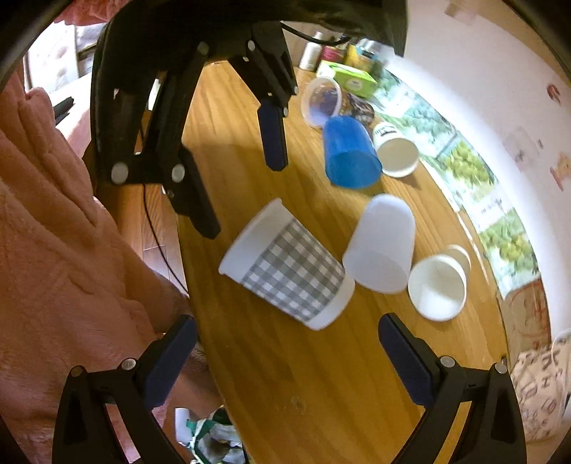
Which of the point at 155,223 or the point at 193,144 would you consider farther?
the point at 155,223

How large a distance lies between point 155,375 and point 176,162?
88 mm

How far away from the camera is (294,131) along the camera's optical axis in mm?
299

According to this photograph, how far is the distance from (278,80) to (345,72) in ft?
1.309

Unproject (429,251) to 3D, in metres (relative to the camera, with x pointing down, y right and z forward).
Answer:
(0.000, 0.197, 0.264)

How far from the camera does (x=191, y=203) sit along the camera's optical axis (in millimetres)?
105

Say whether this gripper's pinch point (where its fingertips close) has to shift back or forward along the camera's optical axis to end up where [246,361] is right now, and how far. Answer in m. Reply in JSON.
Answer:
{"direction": "forward", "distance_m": 0.030}

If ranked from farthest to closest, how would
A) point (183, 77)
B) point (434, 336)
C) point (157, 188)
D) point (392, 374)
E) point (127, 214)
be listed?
point (157, 188), point (127, 214), point (434, 336), point (392, 374), point (183, 77)

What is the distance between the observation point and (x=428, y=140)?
41.4 centimetres

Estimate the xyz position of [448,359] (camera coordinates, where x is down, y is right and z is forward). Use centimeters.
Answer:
(4.3, 6.3, 6.3)

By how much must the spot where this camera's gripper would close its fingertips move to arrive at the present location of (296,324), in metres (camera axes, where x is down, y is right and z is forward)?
(0.026, 0.005, 0.052)

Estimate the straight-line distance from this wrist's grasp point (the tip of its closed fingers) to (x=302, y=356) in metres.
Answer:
0.067

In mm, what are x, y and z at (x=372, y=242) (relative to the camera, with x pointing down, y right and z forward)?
(-7, 70, 177)

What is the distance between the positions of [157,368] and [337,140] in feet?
0.871

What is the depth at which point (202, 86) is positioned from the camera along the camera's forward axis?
0.319 m

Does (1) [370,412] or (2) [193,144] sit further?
(2) [193,144]

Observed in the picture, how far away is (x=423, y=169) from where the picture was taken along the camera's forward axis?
364mm

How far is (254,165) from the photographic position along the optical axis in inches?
9.75

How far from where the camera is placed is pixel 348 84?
15.84 inches

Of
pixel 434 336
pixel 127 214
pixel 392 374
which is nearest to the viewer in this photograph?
pixel 392 374

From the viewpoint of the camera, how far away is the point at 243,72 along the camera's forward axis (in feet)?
0.351

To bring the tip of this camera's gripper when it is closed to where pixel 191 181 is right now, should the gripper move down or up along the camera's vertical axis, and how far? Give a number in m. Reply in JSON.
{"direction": "up", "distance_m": 0.070}

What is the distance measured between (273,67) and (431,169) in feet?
1.309

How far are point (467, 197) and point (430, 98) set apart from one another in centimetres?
25.9

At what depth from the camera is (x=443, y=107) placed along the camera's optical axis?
0.337 metres

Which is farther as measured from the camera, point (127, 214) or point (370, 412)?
point (127, 214)

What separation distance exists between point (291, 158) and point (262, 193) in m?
0.075
